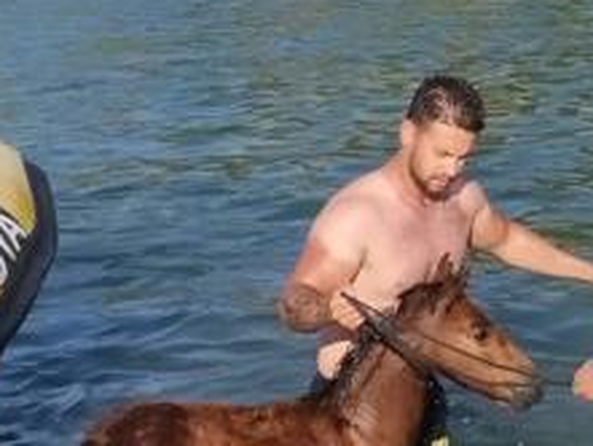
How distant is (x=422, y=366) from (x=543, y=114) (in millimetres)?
9668

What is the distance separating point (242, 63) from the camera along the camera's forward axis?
64.2 ft

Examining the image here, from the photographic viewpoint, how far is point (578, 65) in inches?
715

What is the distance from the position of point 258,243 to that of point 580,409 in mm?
4033

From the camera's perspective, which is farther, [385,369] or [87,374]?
[87,374]

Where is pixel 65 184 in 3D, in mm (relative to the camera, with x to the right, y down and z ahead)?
(-1858, -309, 14165)

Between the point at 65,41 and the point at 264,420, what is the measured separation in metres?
15.9

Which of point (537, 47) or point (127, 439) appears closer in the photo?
point (127, 439)

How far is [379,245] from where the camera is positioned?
21.5ft

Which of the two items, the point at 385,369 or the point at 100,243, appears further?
the point at 100,243

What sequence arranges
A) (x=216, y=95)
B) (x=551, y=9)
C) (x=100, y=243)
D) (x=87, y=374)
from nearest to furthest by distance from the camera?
1. (x=87, y=374)
2. (x=100, y=243)
3. (x=216, y=95)
4. (x=551, y=9)

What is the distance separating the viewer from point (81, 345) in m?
10.2

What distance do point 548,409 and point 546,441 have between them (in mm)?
407

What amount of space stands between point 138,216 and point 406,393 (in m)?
6.68

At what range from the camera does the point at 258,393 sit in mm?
9152

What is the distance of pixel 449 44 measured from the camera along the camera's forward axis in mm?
20174

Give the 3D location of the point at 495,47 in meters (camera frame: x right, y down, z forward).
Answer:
(2.30, -2.05, 19.73)

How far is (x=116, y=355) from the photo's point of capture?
993cm

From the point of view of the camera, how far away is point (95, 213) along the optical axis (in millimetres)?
13138

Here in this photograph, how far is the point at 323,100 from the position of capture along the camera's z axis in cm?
1707

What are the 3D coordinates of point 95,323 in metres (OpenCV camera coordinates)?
(-1.22, 0.62, 10.56)

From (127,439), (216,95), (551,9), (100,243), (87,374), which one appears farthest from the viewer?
(551,9)

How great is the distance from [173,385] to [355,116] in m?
7.22
